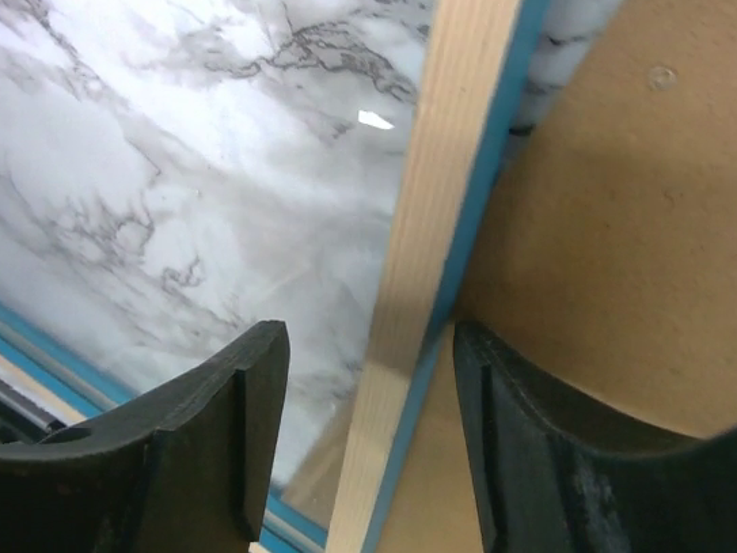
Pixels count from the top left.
Question: Tell me how far into the scene point (143, 474) sits, measured from the camera. Roughly is fine. Answer in a sentence.
Answer: The range from the camera to point (143, 474) is 7 centimetres.

Question: Find out if point (23, 79) is farther than 11 centimetres from the camera
Return a boolean.
Answer: true

Question: From the camera's point of view, which is nearer: point (154, 515) or point (562, 112)? Answer in a sentence.
Answer: Between point (154, 515) and point (562, 112), the one more in the foreground is point (154, 515).

Question: What's the camera depth reading for point (455, 408)? Roughly is fine. Answer in a sentence.
Answer: By my estimate, point (455, 408) is 17 centimetres from the camera.

Question: For this image, determine the depth of point (525, 272). Roughly is fine. Answer in a sentence.
Answer: Looking through the camera, point (525, 272) is about 13 centimetres away.

Question: What depth would a depth sensor at the camera report for point (705, 326)? Roughly is fine. Answer in a sentence.
Answer: Point (705, 326) lies at roughly 12 centimetres from the camera.

Question: What is the distance between point (705, 326) and point (525, 272), measured point to point? Roughly is fine. Answer in a sentence.
Answer: From point (705, 326) to point (525, 272) it is 4 centimetres.

Question: how far between point (455, 408) and point (23, 79)
Roughly is fine. Answer in a sentence.
Answer: The Euclidean distance from point (455, 408) to point (23, 79) measures 20 centimetres.

